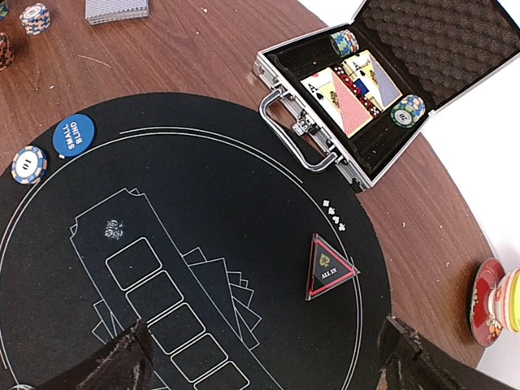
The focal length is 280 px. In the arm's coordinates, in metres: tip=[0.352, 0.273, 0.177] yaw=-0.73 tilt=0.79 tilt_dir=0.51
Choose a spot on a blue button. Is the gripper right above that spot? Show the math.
Blue button: at (75, 133)
Where the gripper would land: (214, 306)
Gap right in the picture ≈ -0.157 m
Gap up in the picture ≈ 0.159 m
Picture right, in the arm's axes = (cos(yaw), sin(yaw)) = (cos(-0.73), sin(-0.73)) = (0.745, -0.667)
Picture up, in the arm's axes = (-sin(yaw), cos(yaw)) = (0.667, 0.745)
Move = gap right × picture right + gap up × picture up = -0.157 × (0.745, -0.667) + 0.159 × (0.667, 0.745) = (-0.011, 0.223) m
Target = tip + move = (0.352, 0.273) + (-0.011, 0.223) = (0.341, 0.496) m
Distance to move = √((-0.011)² + 0.223²) = 0.223 m
Lined up (within 0.02 m)? 0.223 ≥ 0.02, so no
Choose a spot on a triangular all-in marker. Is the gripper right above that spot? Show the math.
Triangular all-in marker: at (331, 270)
Where the gripper would land: (214, 306)
Gap right in the picture ≈ 0.120 m
Gap up in the picture ≈ 0.032 m
Picture right, in the arm's axes = (cos(yaw), sin(yaw)) = (cos(-0.73), sin(-0.73)) = (0.745, -0.667)
Picture up, in the arm's axes = (-sin(yaw), cos(yaw)) = (0.667, 0.745)
Move = gap right × picture right + gap up × picture up = 0.120 × (0.745, -0.667) + 0.032 × (0.667, 0.745) = (0.111, -0.056) m
Target = tip + move = (0.352, 0.273) + (0.111, -0.056) = (0.463, 0.217) m
Distance to move = √(0.111² + (-0.056)²) = 0.124 m
Lined up (within 0.02 m)? 0.124 ≥ 0.02, so no
